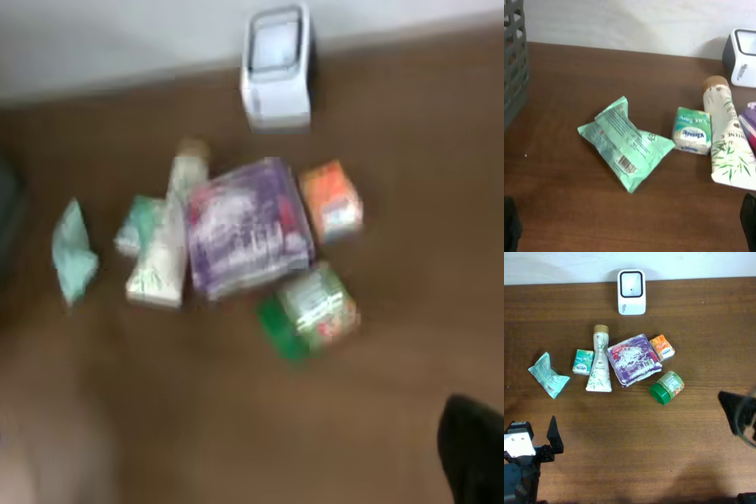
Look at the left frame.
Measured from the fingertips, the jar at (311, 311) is 33.5 centimeters away.
